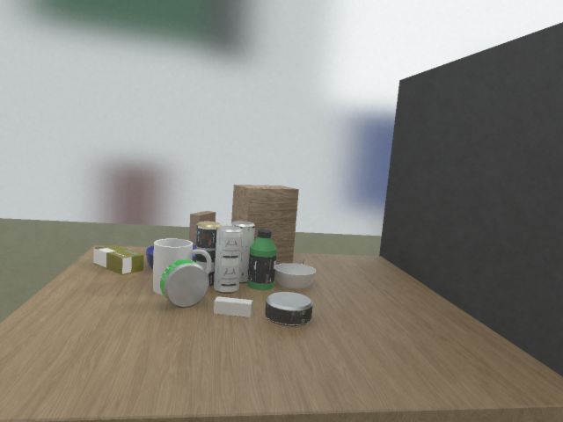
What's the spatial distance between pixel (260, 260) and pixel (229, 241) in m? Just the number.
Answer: 0.090
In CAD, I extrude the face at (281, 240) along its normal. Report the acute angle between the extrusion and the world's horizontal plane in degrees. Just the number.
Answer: 0
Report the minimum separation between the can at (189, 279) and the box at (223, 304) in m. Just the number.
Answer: 0.025
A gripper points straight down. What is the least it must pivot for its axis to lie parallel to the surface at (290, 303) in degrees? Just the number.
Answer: 88
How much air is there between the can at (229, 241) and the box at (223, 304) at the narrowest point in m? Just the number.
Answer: 0.083
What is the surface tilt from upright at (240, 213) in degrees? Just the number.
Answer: 0
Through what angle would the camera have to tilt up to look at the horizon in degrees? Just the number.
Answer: 8
